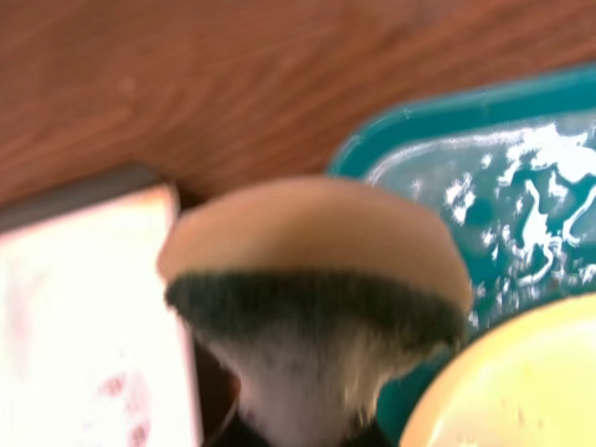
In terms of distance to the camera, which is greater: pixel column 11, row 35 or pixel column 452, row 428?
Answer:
pixel column 11, row 35
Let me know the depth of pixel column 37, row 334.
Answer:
0.248m
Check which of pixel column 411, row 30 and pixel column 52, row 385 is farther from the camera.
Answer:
pixel column 52, row 385
